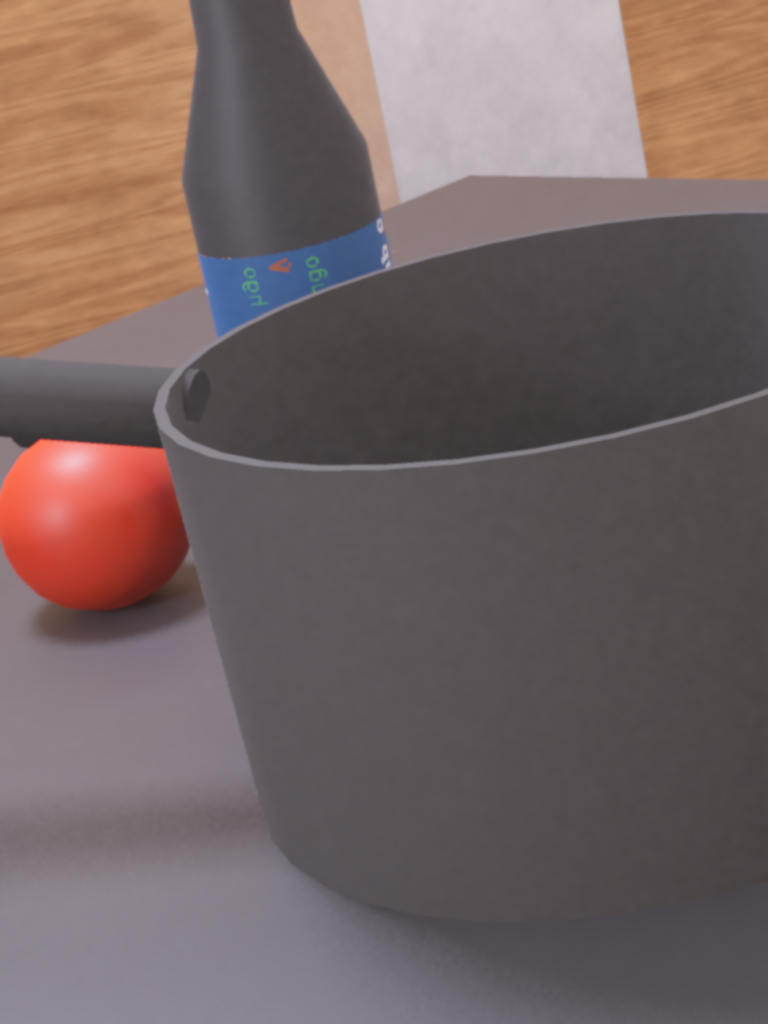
Relative to the camera, point (x=627, y=869) sits at a depth of 55.7 centimetres.
As the crow flies, point (x=751, y=192) to point (x=97, y=173) is 210.5 centimetres.
From the viewpoint of this photo, point (x=312, y=26) is 290.4 centimetres away.
Measured in 3D, the distance from point (x=627, y=869) to point (x=647, y=165) is 294.2 centimetres.
Point (x=312, y=26) lies at a distance from point (x=53, y=980) of about 241.9 centimetres.
Measured from the camera, point (x=647, y=165) is 342.6 centimetres away.
In this photo, of point (x=53, y=980) and point (x=97, y=173), the one closer to the camera is point (x=53, y=980).
Looking through the camera, point (x=230, y=669) is about 61.0 centimetres away.
